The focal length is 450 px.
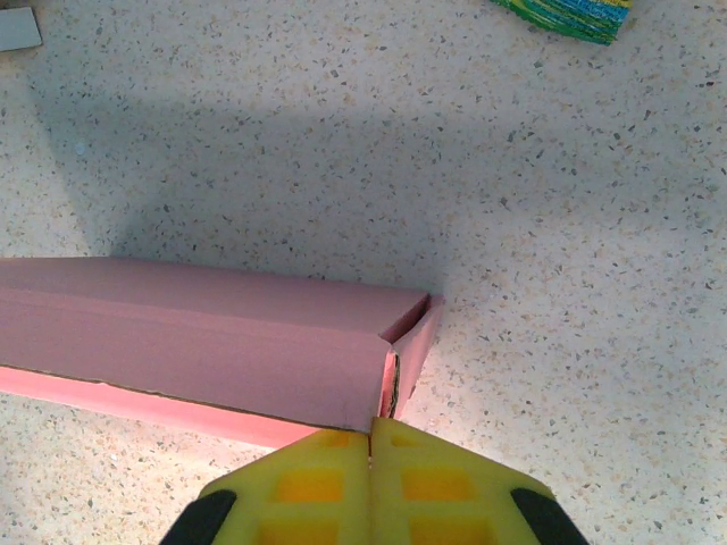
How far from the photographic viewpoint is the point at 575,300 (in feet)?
0.70

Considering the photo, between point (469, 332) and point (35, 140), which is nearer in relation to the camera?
point (469, 332)

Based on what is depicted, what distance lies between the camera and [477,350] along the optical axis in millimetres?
224

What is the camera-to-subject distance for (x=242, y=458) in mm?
254

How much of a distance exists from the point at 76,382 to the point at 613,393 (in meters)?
0.22

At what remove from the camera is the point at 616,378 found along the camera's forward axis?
0.690 ft

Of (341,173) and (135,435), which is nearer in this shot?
(341,173)

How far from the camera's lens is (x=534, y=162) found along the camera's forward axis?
0.22 m

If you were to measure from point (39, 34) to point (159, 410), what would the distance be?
0.29m

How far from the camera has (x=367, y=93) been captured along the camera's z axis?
0.23 metres

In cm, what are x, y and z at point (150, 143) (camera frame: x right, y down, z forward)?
(-12.7, -7.9, 26.2)

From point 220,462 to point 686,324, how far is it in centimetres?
25.4

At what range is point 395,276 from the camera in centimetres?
23.2

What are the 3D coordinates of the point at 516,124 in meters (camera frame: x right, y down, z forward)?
(0.074, -0.075, 0.217)

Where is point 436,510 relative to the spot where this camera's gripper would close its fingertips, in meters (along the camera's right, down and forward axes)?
(0.008, -0.003, -0.032)

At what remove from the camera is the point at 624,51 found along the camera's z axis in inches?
8.10

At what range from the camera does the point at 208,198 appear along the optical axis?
254 millimetres

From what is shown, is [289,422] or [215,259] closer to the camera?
[289,422]

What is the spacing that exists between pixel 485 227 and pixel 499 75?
7.5cm

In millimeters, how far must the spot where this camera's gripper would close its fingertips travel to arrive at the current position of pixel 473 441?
151

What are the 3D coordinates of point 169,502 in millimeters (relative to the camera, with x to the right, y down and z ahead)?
(-118, 136, 266)

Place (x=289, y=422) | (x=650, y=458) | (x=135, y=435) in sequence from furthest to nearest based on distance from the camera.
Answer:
1. (x=135, y=435)
2. (x=650, y=458)
3. (x=289, y=422)

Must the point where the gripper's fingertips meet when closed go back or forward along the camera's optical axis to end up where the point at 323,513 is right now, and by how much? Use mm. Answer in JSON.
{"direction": "back", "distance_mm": 33}

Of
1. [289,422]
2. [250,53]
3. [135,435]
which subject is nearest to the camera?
[289,422]

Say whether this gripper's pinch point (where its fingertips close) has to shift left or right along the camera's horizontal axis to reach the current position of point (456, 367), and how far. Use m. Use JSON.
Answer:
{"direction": "right", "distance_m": 0.045}

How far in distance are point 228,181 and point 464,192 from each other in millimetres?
130

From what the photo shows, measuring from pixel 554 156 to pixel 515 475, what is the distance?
0.18 metres
